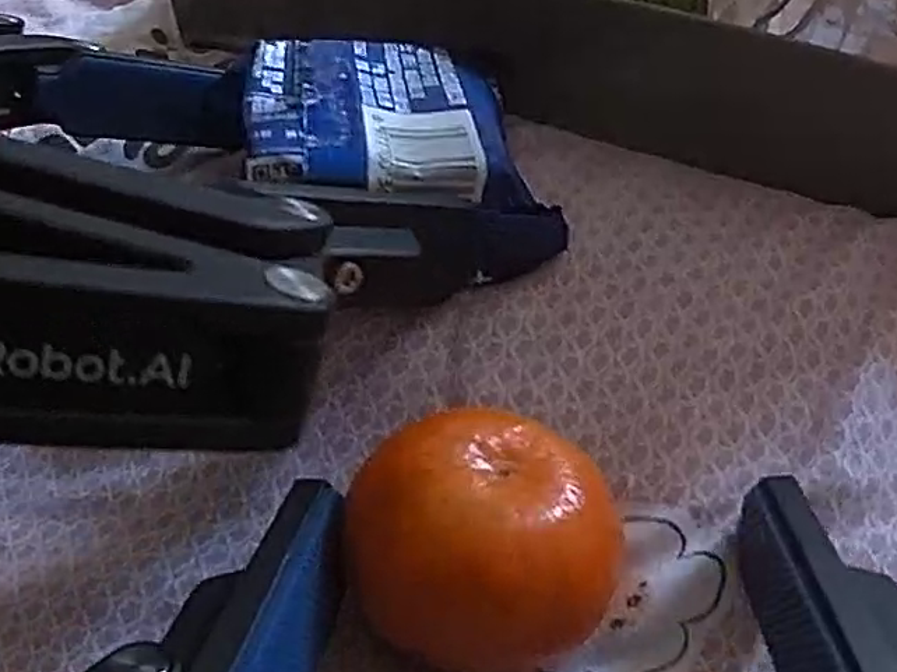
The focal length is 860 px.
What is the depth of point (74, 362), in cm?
7.9
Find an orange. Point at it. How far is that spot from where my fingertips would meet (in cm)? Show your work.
Where the fingertips would meet: at (556, 512), depth ≈ 12.9 cm
Orange: at (484, 524), depth ≈ 10.4 cm
Ahead = object depth - fingertip depth = 10.4 - 12.9 = -2.5 cm
Right of the fingertips ≈ -0.9 cm
Down from the fingertips ≈ -0.6 cm
Total distance = √(ahead² + right² + down²) = √((-2.5)² + (-0.9)² + (-0.6)²) = 2.7 cm
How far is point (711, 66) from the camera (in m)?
0.175
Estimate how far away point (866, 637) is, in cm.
8.0
